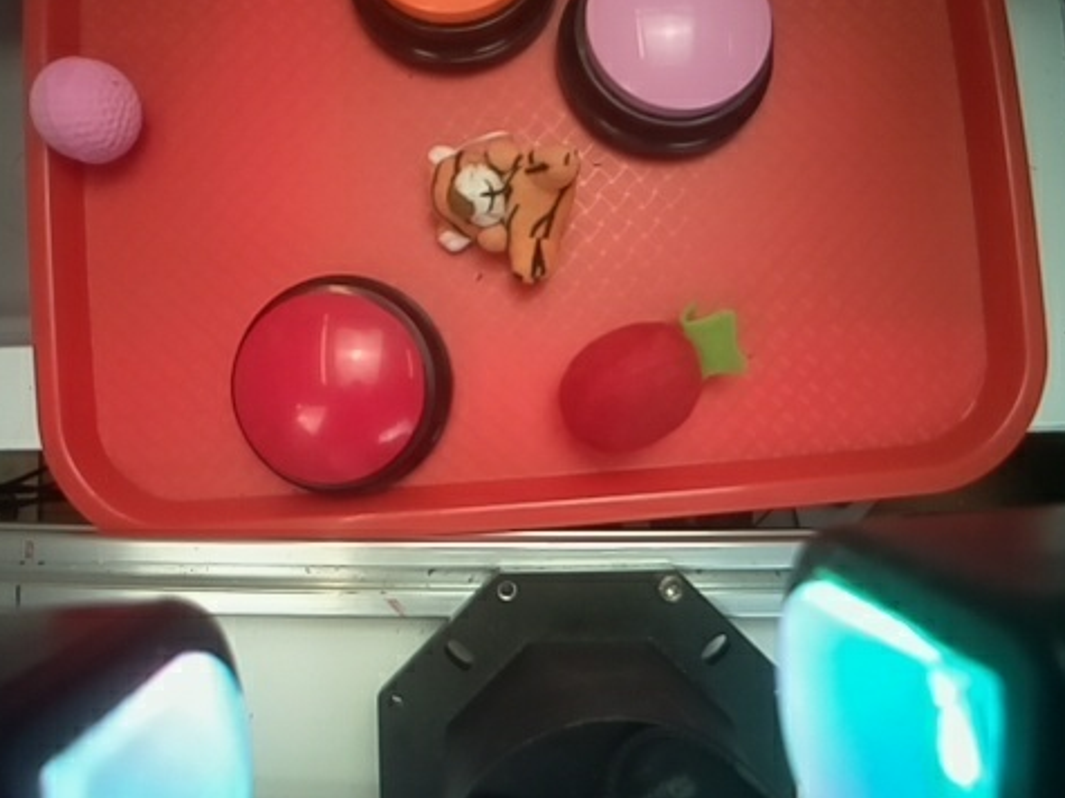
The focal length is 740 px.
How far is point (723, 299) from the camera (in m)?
0.304
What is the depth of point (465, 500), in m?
0.291
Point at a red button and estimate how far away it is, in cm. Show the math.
Pixel: (339, 384)
Opposite edges: (232, 385), (451, 385)
Apparent span = 451 − 232 = 219 px
Actual span ≈ 8.2 cm
Depth = focal length × actual span / apparent span = 740 × 8.2 / 219 = 27.7 cm
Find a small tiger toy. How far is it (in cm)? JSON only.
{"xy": [503, 205], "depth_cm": 27.5}
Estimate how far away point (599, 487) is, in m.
0.294
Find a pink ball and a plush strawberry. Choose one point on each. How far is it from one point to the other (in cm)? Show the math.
Pink ball: at (84, 110), depth ≈ 27.2 cm
Plush strawberry: at (635, 384), depth ≈ 26.4 cm
Gap in the image plane ≈ 23.2 cm
Depth gap = 27.2 − 26.4 = 0.8 cm
Straight-line distance = √(gap in the image plane² + depth gap²) = √(23.2² + 0.8²) = 23.2 cm
